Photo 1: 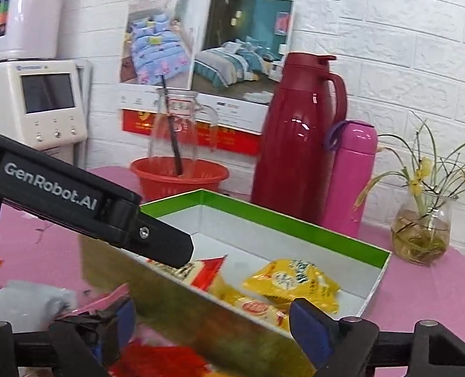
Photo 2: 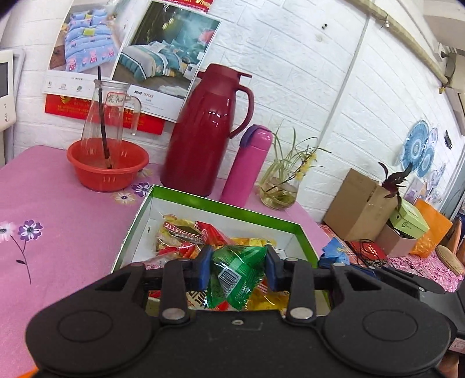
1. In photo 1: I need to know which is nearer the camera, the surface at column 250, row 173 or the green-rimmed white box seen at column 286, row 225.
the green-rimmed white box seen at column 286, row 225
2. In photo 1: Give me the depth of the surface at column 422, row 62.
approximately 54.8 centimetres
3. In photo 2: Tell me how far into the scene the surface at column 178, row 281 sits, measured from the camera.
approximately 8.0 centimetres
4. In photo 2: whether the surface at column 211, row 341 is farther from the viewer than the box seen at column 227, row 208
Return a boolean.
false
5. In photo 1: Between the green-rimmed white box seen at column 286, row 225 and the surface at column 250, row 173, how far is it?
approximately 30.3 centimetres
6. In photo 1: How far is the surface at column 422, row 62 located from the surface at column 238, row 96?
approximately 37.0 centimetres
